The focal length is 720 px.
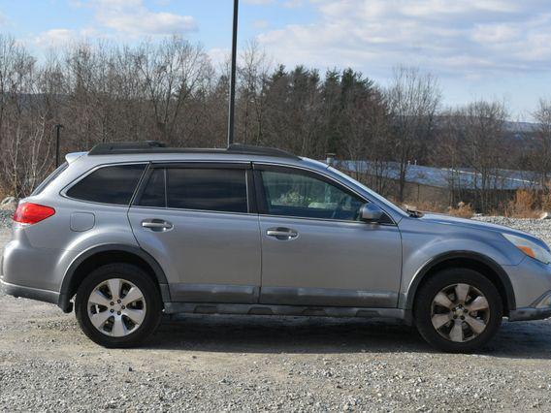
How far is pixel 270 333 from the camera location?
725 cm

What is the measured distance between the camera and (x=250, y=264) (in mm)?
6345

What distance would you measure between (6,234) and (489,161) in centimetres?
4706

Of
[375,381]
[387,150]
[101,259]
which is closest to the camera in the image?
[375,381]

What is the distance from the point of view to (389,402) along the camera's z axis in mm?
5028

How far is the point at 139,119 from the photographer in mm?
42565

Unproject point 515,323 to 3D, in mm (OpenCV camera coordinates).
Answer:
(2671, 1300, 7958)

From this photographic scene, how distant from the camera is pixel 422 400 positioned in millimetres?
5078

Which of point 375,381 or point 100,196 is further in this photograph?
point 100,196

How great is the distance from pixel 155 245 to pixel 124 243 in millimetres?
273

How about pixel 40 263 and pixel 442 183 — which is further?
pixel 442 183

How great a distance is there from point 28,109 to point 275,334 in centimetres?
3696

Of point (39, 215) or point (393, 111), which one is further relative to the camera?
point (393, 111)

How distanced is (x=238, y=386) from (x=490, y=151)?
5463 cm

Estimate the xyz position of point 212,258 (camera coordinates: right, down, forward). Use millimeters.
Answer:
(-554, 460, 6350)

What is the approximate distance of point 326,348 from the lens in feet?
21.7

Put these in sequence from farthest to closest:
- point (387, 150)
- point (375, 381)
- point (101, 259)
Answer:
point (387, 150) → point (101, 259) → point (375, 381)

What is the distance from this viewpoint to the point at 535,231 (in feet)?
57.4

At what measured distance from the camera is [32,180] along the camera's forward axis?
23.7m

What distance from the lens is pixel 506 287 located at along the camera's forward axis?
6390 millimetres

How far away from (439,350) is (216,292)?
2082 mm

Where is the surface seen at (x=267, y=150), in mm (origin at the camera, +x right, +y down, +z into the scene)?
(-78, -527, 6770)

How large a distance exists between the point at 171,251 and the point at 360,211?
1721 mm
